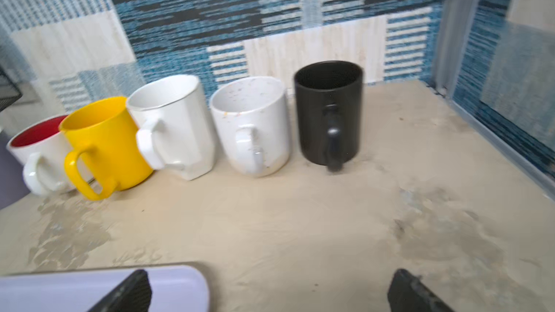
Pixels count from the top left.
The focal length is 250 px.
The plain white mug near column 174, row 119 is positioned to the gripper's left.
The remaining forward travel before the fingers are even with the yellow mug near column 106, row 142 is 7.8 inches.
Aligning the claw with the black mug near column 327, row 111 in the gripper's frame takes 2.5 inches to the right and 0.1 inches up.
Compared with the fingertips, the speckled white mug near column 250, row 123 sits off to the side by 0.7 inches to the left.
Relative to my fingers, the yellow mug near column 106, row 142 is on my left.
The gripper's remaining advance to be level with the speckled white mug near column 250, row 123 is 6.8 inches.
The axial distance from the jaws to the plain white mug near column 174, row 119 is 7.3 inches.
